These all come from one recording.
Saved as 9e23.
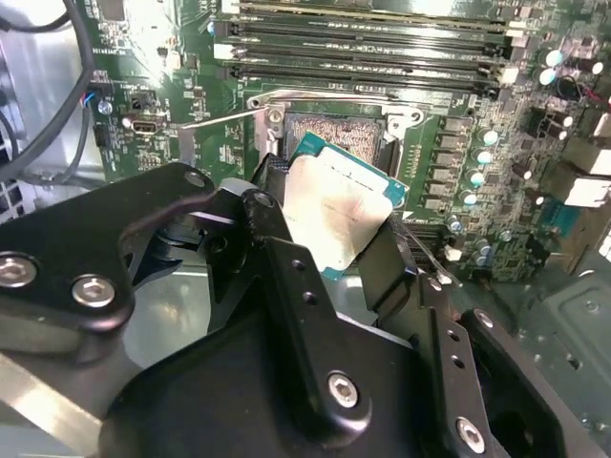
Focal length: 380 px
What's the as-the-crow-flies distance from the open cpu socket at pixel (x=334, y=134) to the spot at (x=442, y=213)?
9.4 cm
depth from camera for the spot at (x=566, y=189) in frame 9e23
22.0 cm
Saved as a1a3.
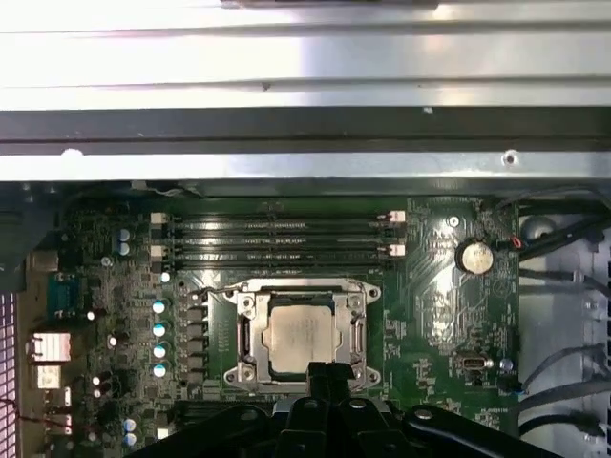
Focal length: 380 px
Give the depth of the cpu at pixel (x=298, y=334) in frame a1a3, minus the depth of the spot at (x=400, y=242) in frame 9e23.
10.3 cm
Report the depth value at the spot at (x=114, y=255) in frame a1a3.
25.5 cm
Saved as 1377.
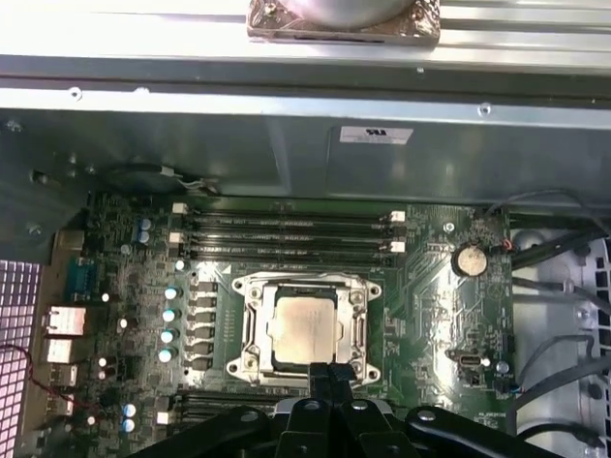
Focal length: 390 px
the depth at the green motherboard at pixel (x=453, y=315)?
26.6 cm
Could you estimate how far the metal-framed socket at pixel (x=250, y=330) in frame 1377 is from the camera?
26.2 cm
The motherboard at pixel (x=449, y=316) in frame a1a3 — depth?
25.2 cm
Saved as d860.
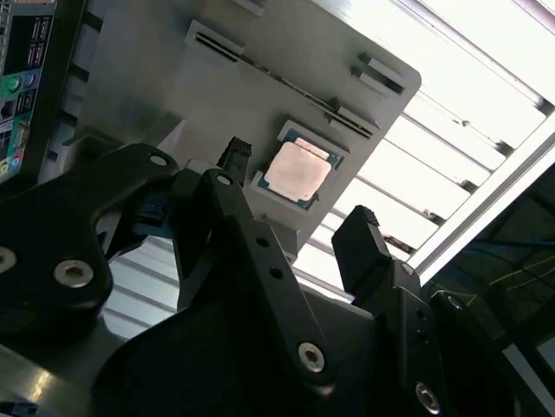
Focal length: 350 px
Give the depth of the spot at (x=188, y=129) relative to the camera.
27.0 cm
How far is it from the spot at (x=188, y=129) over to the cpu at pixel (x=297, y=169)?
9.1 cm
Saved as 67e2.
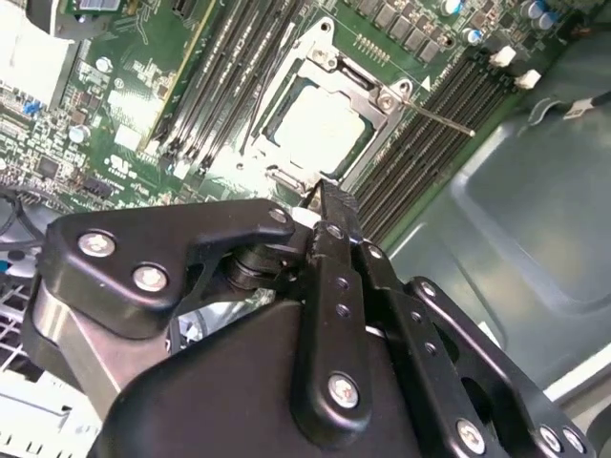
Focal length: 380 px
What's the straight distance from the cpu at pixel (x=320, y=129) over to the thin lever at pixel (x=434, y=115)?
6.9 cm
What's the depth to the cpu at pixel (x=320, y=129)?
22.5 cm
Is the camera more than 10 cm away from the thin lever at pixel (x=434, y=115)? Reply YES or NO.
YES
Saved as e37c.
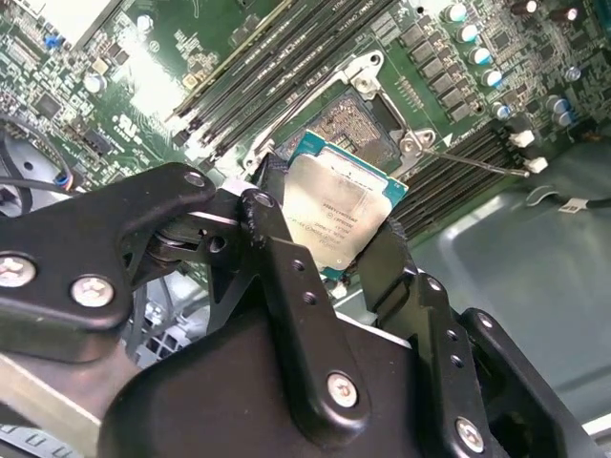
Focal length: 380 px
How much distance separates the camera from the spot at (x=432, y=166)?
23.6 cm
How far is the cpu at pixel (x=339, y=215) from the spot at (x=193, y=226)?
6.3 cm
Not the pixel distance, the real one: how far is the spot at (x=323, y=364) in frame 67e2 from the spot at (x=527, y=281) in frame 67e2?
13.5 cm
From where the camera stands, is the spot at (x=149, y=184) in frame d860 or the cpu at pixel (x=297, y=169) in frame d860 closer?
The spot at (x=149, y=184) in frame d860
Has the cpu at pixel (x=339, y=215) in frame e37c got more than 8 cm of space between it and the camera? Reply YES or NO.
YES
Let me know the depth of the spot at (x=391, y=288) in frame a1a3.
25.2 cm
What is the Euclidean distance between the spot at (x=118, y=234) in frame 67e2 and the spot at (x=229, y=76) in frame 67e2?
16.3 cm
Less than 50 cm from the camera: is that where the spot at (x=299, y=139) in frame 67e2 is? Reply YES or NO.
YES
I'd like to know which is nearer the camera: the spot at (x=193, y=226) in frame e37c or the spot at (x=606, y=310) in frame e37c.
The spot at (x=193, y=226) in frame e37c
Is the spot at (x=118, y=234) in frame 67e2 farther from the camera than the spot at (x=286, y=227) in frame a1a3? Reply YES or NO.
NO
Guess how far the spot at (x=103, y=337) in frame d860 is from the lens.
6.2 cm
